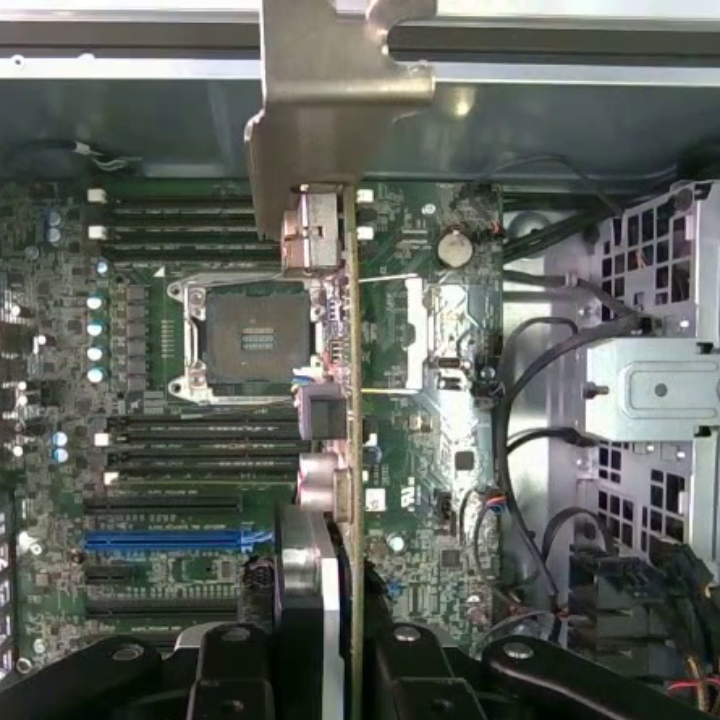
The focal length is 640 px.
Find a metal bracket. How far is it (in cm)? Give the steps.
Location: (652, 389)
Opposite edges: (676, 338), (676, 440)
Span in pixels = 440 - 338 = 102 px
Physical span ~ 4.8 cm
Distance from the camera = focal length * physical span / span in pixels = 640 * 4.8 / 102 = 30.1 cm
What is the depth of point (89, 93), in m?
0.23
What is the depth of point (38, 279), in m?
0.36
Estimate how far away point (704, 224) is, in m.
0.29
